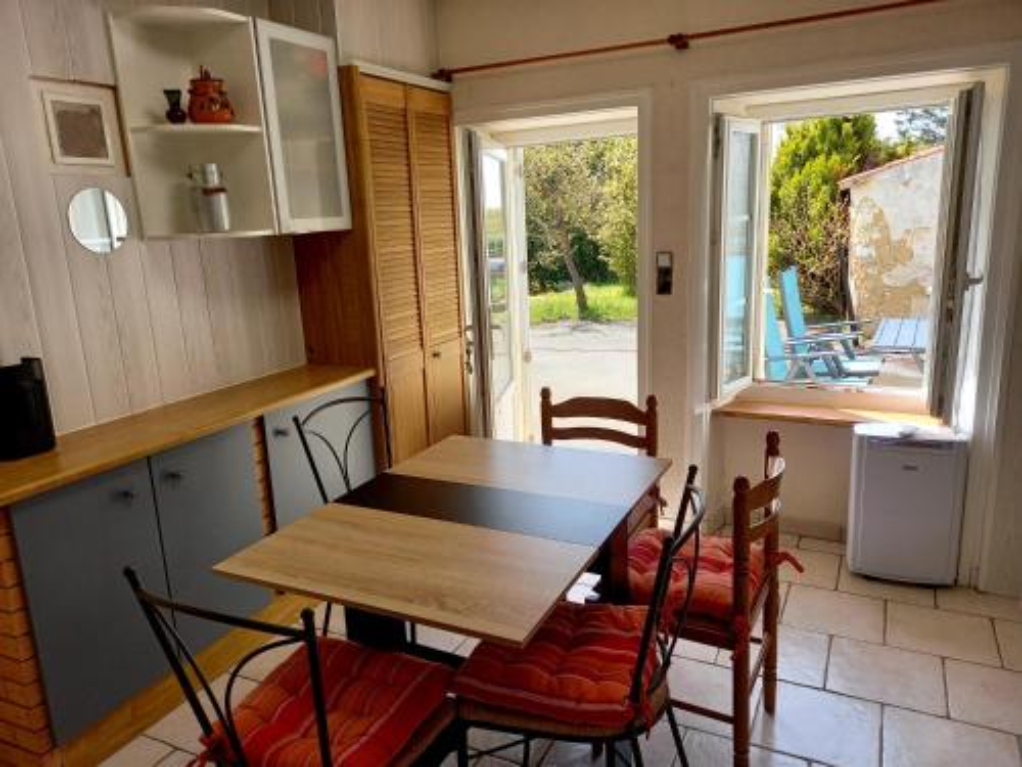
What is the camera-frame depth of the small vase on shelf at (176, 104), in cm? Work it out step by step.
Edges: (172, 88), (177, 124)
True size across the line of sight ≈ 12.8 cm
Size in pixels = sqrt((177 - 172)^2 + (124 - 88)^2) = 36 px
Focal length ≈ 710 px
Depth = focal length * true size / size in pixels = 710 * 12.8 / 36 = 252.4 cm
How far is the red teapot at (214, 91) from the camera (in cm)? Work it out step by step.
Edges: (202, 66), (202, 123)
True size across the line of sight ≈ 20.2 cm
Size in pixels = 123 - 66 = 57 px
Depth = focal length * true size / size in pixels = 710 * 20.2 / 57 = 251.6 cm
